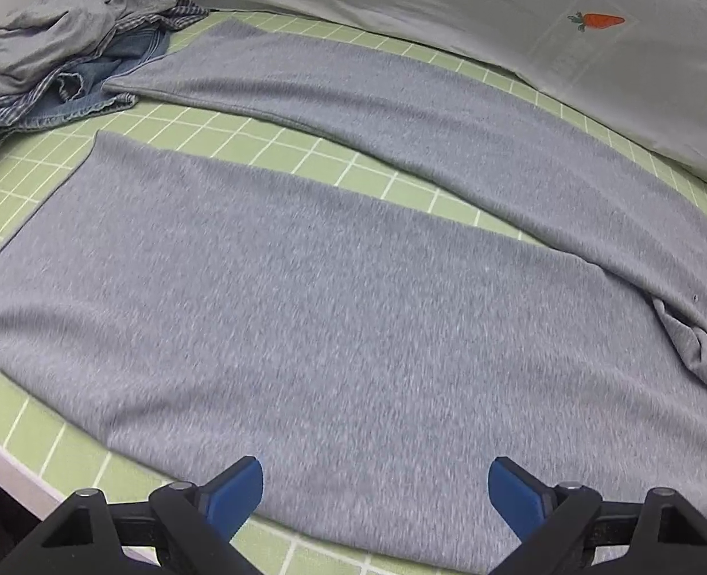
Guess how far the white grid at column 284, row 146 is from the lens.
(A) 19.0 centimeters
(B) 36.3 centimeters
(B)
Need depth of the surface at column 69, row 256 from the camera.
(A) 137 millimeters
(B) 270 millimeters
(B)
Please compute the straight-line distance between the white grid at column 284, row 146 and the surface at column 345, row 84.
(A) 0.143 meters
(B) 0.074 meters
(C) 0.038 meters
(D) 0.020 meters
(A)
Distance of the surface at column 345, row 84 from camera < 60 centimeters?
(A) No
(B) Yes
(B)
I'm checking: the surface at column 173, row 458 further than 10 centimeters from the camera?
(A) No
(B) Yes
(B)
